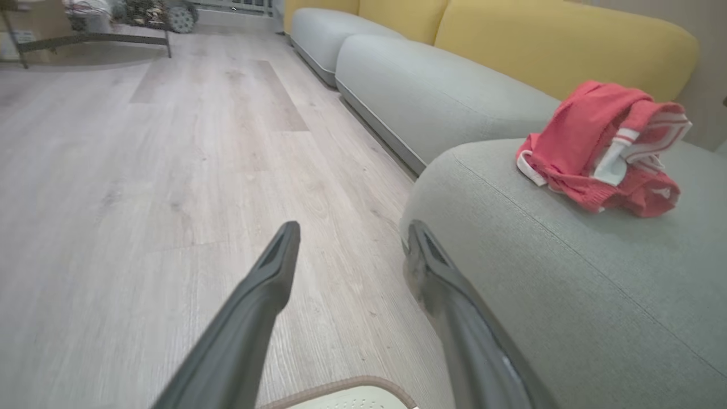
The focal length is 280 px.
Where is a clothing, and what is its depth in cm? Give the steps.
Position in the image: (602, 147)
Endpoints: (591, 212), (611, 83)
Size in pixels = √((611 − 591)² + (212 − 83)²) = 131 px
Actual size ≈ 18.1 cm
Depth = focal length × actual size ÷ size in pixels = 280 × 18.1 ÷ 131 = 38.7 cm
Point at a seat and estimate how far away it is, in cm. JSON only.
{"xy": [539, 272], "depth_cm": 36.8}
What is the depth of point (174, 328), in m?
0.512
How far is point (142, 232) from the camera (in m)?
0.673
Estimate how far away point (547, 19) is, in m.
1.105
